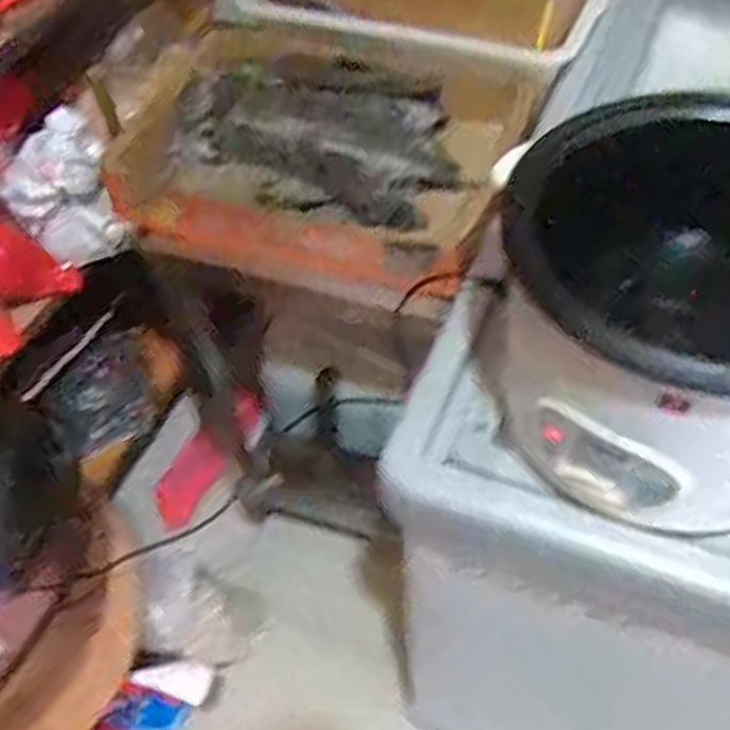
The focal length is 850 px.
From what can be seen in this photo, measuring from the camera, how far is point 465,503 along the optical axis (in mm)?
750

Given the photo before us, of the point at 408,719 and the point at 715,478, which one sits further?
the point at 408,719

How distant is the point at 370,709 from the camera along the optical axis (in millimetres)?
1401

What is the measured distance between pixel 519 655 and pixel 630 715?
184 millimetres

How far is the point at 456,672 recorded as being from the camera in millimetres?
1402

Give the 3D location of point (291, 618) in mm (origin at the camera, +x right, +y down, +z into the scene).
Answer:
(-125, 430, 1458)

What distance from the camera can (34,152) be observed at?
1173mm

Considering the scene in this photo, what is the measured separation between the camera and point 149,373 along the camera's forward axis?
154.8 centimetres

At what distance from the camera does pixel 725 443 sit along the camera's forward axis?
0.585 meters

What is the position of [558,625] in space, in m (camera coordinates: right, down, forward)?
(0.310, 0.418, 1.389)

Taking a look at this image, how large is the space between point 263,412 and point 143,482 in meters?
0.268

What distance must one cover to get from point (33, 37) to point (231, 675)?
1.020m

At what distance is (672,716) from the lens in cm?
127.6

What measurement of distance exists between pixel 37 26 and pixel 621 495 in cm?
90.3

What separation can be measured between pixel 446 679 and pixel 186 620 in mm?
489

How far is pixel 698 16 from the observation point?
1.193 m

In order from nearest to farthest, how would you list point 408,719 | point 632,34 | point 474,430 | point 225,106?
point 474,430 < point 225,106 < point 632,34 < point 408,719

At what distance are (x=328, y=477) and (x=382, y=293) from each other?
56.9cm

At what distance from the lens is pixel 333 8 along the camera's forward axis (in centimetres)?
108.6

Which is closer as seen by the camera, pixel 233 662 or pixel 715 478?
pixel 715 478

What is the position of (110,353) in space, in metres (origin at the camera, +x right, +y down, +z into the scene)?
(-0.452, -0.020, 1.507)

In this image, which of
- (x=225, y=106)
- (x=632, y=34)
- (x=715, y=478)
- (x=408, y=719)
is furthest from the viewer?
(x=408, y=719)

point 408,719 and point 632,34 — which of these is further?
point 408,719
